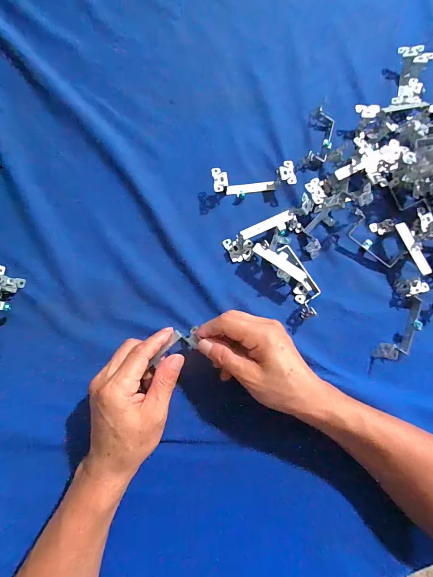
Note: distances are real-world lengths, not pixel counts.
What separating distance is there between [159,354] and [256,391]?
4.06 inches

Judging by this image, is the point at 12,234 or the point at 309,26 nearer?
the point at 12,234

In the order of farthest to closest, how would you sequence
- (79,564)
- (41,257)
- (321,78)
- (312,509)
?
1. (321,78)
2. (41,257)
3. (312,509)
4. (79,564)

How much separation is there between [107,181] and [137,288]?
0.495 feet

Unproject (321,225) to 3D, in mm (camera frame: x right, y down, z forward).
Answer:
(140, -83, 399)

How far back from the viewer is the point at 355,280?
0.387 m

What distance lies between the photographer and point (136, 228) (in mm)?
385

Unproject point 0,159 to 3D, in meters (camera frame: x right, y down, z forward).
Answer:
(-0.289, -0.172, 0.401)

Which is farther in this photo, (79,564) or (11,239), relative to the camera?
(11,239)

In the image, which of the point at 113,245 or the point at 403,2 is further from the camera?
the point at 403,2

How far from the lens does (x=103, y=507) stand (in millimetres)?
268

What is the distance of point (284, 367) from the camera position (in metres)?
0.281

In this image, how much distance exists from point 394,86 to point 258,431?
1.749 ft

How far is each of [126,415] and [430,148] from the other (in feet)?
1.534

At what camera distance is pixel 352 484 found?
320 millimetres

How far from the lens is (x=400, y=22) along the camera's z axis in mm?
488

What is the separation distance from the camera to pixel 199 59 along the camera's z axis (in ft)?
1.533

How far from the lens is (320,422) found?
287mm

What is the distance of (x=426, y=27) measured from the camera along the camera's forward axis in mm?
485

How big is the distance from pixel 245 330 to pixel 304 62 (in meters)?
0.440

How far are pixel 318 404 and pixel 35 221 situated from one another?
0.400 meters

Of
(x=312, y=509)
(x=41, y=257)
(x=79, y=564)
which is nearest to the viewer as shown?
(x=79, y=564)

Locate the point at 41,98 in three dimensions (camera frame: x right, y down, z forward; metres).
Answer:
(-0.248, -0.269, 0.425)
